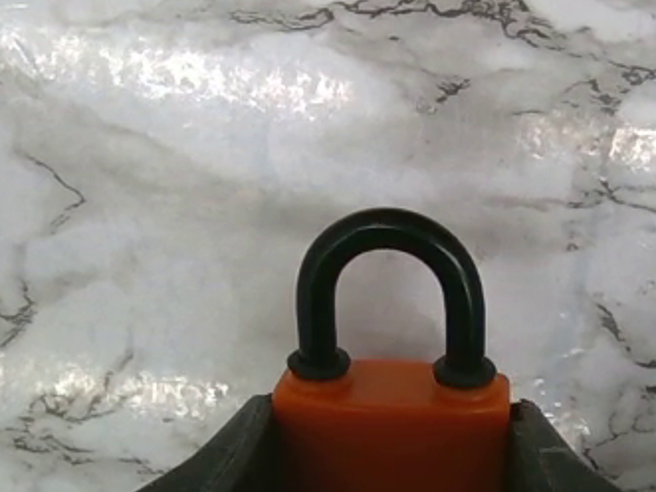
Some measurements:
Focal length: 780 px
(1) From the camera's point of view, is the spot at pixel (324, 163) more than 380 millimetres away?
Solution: no
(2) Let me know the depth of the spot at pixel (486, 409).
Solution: around 12.6 centimetres
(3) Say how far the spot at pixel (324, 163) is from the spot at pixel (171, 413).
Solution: around 6.7 centimetres
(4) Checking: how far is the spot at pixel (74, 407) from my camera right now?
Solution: around 18.2 centimetres
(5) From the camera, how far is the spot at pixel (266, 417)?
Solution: around 13.4 centimetres
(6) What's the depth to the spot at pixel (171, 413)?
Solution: around 18.1 centimetres
